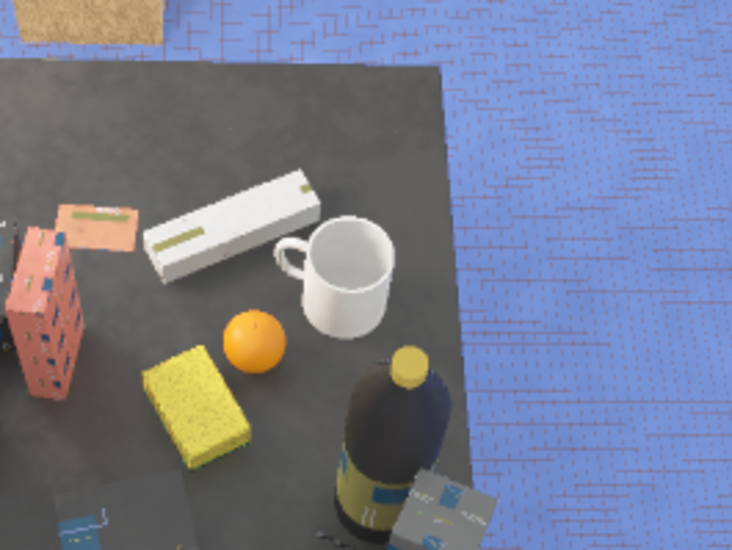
the depth at the box @ (45, 313) in meters? Leave out the unit.
Answer:
1.33
Estimate the distance between the camera and the surface at (393, 321). Give it in meters. Leave out the unit.
Answer:
1.56
Depth check: which is nearer the camera, the surface at (156, 368) or the surface at (487, 355)?
Answer:
surface at (156, 368)
how far away is the surface at (249, 435) from the camera in this shot
Give it in meters. Leave out the unit.
Answer:
1.45
At what distance from the camera does the surface at (9, 244) appear in meters? Leave out the unit.
Answer:
1.48
From where this photo was taken, how far away is the surface at (465, 205) in meters? Leave out the unit.
Answer:
2.46
